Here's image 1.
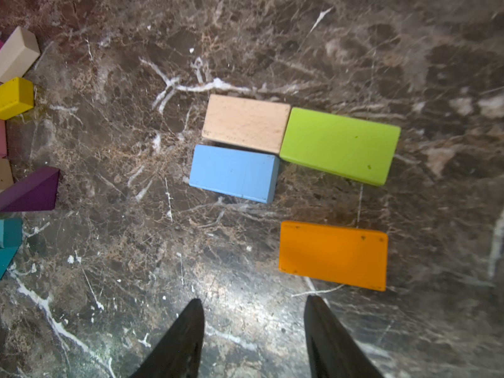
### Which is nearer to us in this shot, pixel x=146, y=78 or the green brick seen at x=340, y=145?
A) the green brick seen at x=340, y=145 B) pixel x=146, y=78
A) the green brick seen at x=340, y=145

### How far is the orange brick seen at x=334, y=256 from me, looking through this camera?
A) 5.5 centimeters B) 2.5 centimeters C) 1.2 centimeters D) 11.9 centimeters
D) 11.9 centimeters

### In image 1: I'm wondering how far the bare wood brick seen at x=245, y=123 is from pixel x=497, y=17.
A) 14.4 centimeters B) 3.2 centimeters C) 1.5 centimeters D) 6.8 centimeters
A) 14.4 centimeters

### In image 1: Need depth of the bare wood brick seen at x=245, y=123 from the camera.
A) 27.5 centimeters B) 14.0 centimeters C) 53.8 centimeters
B) 14.0 centimeters

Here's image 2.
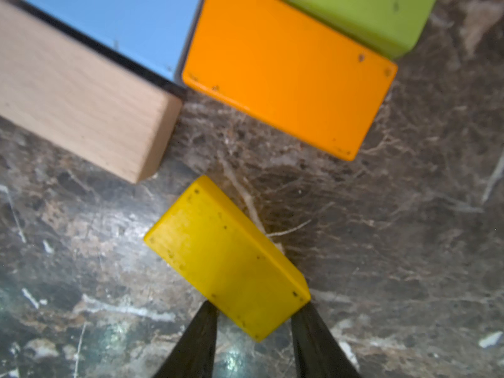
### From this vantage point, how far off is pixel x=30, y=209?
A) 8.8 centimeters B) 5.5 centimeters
A) 8.8 centimeters

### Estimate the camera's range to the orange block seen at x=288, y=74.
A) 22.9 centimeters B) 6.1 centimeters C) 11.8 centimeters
B) 6.1 centimeters

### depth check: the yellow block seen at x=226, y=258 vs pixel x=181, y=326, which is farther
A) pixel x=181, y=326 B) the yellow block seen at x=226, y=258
A) pixel x=181, y=326

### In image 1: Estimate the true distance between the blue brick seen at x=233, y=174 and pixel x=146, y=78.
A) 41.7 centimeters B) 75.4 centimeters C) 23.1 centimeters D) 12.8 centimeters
D) 12.8 centimeters

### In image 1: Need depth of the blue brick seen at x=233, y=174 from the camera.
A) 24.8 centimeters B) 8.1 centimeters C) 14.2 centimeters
C) 14.2 centimeters

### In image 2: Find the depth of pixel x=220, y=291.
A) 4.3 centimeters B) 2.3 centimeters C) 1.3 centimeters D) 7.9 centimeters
D) 7.9 centimeters

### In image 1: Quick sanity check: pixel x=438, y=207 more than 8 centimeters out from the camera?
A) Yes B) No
A) Yes

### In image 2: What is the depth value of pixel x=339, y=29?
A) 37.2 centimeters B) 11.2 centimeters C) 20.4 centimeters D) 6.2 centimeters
D) 6.2 centimeters

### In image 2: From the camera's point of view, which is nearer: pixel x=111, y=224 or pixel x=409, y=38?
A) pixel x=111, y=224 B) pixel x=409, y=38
B) pixel x=409, y=38

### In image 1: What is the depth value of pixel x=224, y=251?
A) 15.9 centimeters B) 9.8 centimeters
A) 15.9 centimeters

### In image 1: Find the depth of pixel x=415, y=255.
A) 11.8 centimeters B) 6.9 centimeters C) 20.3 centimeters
A) 11.8 centimeters

